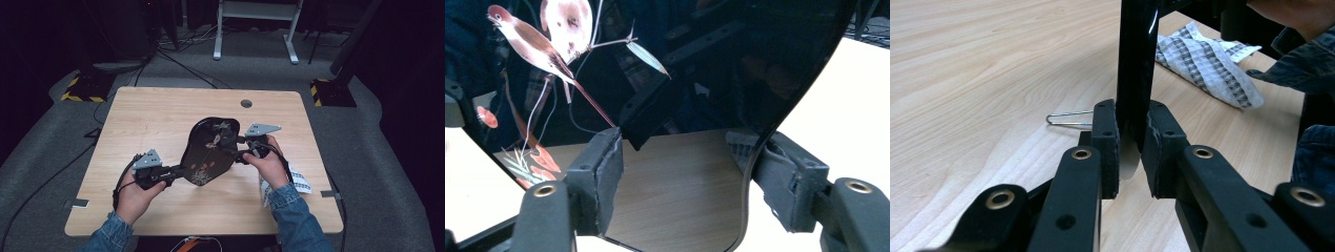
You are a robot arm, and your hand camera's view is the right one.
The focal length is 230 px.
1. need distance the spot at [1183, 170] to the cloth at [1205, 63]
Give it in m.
about 0.294 m
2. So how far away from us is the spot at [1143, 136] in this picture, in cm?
about 9.7 cm
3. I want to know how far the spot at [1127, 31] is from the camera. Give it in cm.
about 8.2 cm
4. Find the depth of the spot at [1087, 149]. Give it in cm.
about 7.7 cm
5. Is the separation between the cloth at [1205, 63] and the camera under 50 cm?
yes
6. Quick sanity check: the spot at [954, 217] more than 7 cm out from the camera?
yes
